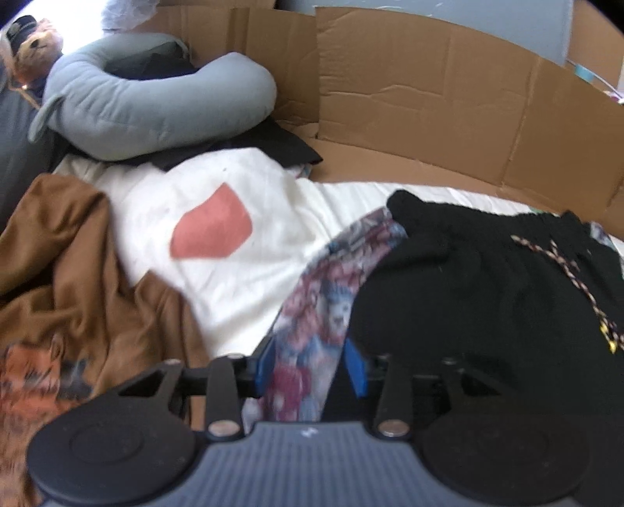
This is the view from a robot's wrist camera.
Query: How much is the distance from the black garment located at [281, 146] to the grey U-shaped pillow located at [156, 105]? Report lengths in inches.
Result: 6.5
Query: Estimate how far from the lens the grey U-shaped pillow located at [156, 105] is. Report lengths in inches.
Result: 8.0
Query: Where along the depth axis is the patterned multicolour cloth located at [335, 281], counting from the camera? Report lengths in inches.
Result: 8.4
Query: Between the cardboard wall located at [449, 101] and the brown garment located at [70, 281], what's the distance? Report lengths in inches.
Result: 18.4
